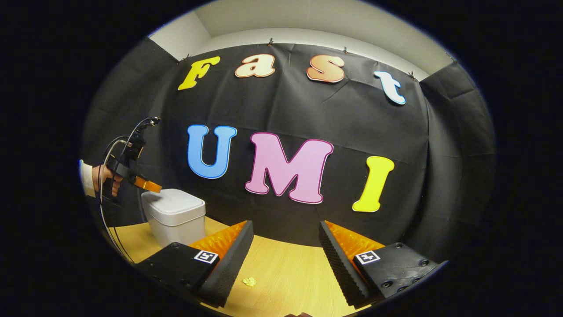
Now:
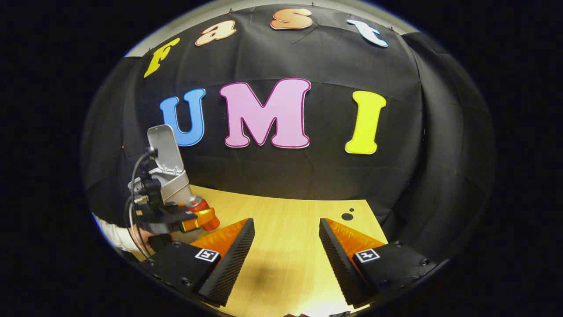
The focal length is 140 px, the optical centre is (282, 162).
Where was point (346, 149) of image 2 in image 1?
[353, 208]
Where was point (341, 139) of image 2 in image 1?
[350, 199]
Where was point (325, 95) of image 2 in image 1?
[343, 159]
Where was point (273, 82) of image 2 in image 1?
[301, 141]
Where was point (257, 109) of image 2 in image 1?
[282, 164]
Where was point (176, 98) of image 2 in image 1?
[206, 128]
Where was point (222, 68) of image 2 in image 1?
[257, 112]
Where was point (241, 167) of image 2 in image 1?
[254, 210]
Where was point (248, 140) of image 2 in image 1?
[268, 189]
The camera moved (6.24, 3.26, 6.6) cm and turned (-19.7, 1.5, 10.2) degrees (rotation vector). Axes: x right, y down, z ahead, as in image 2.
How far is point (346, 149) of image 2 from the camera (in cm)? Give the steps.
Same point in image 1: (353, 208)
Lens distortion: too large to triangulate
Depth ≈ 52.5 cm
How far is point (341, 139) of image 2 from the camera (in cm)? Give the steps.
Same point in image 1: (350, 199)
Lens distortion: too large to triangulate
Depth ≈ 50.8 cm
